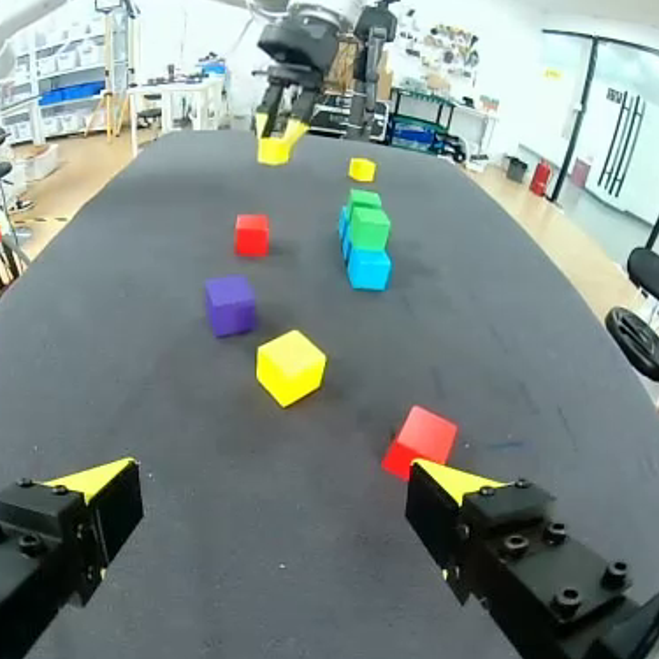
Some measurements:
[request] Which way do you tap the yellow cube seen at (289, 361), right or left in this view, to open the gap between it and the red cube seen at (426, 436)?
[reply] left
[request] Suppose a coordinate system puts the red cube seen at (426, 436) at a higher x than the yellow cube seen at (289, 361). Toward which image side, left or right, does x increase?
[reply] right
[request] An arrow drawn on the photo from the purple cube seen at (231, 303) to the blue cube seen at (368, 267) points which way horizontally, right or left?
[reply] right
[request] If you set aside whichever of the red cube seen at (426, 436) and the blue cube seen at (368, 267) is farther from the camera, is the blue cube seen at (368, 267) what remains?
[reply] no
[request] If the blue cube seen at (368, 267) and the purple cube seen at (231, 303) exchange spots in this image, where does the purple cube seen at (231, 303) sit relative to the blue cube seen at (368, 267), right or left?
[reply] right
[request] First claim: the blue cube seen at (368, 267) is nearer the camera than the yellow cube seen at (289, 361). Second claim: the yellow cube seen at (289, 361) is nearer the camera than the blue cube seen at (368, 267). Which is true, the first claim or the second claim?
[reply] the second claim
